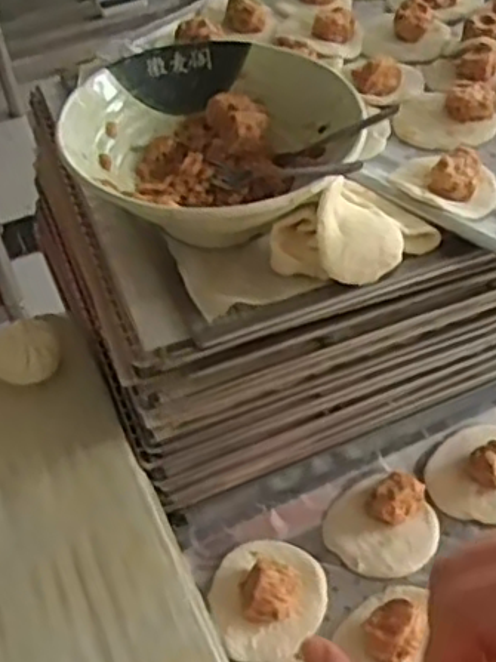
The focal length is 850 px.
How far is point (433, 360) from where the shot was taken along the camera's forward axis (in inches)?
27.53

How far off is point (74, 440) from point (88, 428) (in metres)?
0.013

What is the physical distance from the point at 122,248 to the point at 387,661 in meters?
0.351

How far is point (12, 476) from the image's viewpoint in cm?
62.1

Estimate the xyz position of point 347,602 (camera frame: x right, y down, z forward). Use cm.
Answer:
(7.5, 20.5, 64.7)

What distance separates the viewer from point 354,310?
62.1 centimetres

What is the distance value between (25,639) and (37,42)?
189.5cm

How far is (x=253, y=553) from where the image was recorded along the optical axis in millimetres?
664

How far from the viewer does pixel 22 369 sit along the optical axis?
0.653 m

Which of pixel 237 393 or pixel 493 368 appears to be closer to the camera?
pixel 237 393

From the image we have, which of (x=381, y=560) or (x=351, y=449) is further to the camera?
(x=351, y=449)

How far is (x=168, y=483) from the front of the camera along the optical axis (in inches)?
25.71

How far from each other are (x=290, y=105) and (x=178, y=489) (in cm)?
31.3

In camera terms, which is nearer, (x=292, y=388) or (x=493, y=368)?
(x=292, y=388)

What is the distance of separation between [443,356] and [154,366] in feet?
0.829

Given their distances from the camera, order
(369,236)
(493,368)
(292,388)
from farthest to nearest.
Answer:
(493,368)
(292,388)
(369,236)

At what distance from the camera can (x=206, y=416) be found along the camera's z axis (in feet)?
2.084

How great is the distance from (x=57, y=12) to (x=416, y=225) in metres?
1.848

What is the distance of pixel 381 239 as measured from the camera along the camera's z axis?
1.952 feet

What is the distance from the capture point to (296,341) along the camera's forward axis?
0.621 meters

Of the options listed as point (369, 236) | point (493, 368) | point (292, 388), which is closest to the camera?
point (369, 236)

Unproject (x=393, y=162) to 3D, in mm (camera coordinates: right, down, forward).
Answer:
(119, -138, 690)

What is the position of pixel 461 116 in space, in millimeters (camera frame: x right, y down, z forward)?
(183, -184, 717)
